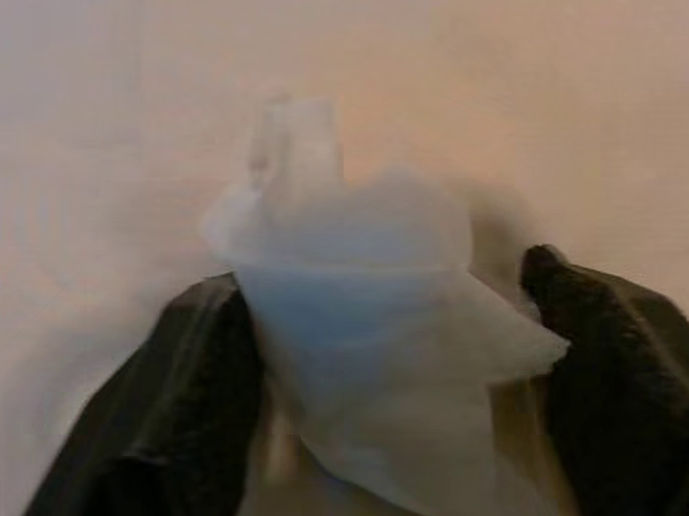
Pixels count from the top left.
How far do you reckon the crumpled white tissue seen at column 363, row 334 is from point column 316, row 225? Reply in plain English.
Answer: It's about 18mm.
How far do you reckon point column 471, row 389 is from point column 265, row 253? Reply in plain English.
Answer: It's about 37mm.
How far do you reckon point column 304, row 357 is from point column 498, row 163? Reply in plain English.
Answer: It's about 56mm.
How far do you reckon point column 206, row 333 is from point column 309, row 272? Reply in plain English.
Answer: It's about 17mm.
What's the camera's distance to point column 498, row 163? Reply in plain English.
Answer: The camera is 107mm from point column 498, row 163.
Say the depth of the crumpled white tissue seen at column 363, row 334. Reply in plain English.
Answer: 79mm from the camera.
